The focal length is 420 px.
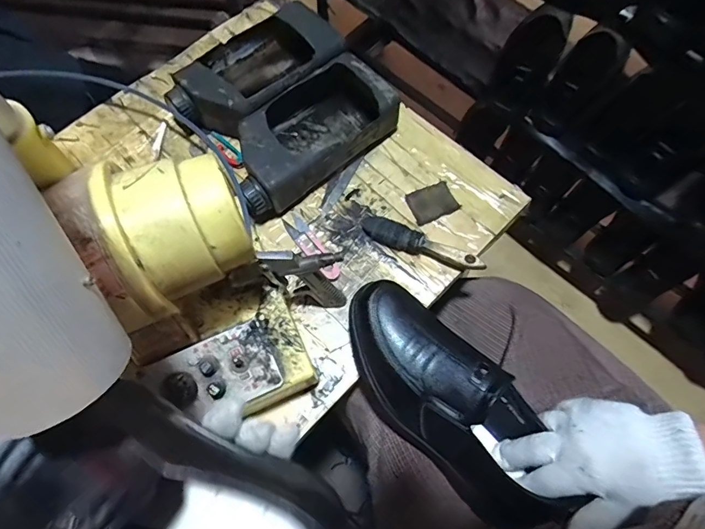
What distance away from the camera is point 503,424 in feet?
1.381

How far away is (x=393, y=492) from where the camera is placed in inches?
15.47

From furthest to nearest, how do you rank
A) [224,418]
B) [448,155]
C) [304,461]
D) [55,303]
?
[304,461] → [448,155] → [224,418] → [55,303]

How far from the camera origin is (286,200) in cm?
50.1

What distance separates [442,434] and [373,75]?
41.2 cm

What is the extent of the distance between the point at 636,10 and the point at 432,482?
61.8 centimetres

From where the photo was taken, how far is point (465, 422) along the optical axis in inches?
14.20

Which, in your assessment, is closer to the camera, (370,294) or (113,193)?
(113,193)

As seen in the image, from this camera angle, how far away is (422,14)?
861 millimetres

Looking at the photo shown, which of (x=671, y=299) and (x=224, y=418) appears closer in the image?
(x=224, y=418)

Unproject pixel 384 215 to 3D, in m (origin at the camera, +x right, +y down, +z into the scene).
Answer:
(0.039, -0.061, 0.524)

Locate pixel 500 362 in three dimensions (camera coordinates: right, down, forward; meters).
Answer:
(0.173, 0.115, 0.492)

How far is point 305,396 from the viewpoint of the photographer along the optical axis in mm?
440

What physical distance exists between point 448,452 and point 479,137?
2.736 feet

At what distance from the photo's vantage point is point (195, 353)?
38.1 cm

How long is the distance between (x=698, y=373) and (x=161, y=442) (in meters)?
1.080

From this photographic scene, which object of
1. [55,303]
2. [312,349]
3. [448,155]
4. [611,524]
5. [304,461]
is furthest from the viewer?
[304,461]

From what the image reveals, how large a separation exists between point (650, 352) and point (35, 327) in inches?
44.48

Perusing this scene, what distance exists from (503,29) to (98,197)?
2.919 feet

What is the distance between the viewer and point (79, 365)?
0.170 meters

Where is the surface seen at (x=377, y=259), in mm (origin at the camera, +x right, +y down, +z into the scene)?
(30, -6, 502)

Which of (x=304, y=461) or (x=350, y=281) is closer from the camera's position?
(x=350, y=281)

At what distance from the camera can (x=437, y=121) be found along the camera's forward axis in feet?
3.482
